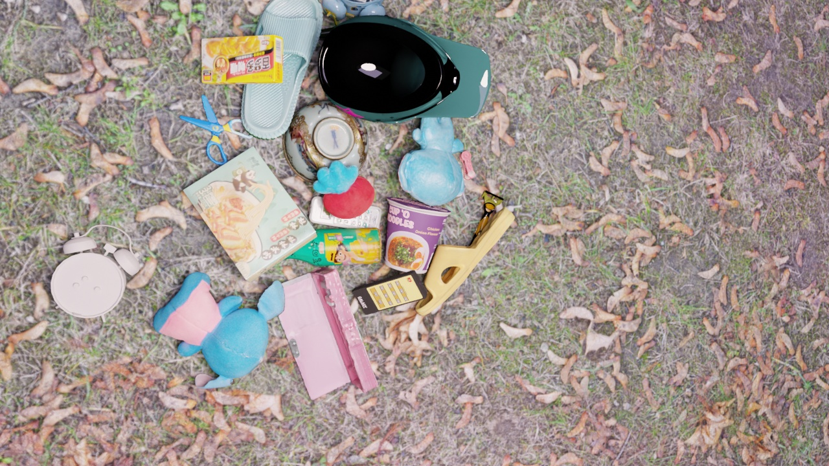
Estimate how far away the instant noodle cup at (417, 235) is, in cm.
110.3
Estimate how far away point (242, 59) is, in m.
0.99
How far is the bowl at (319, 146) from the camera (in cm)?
106.1
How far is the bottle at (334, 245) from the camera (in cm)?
107.8
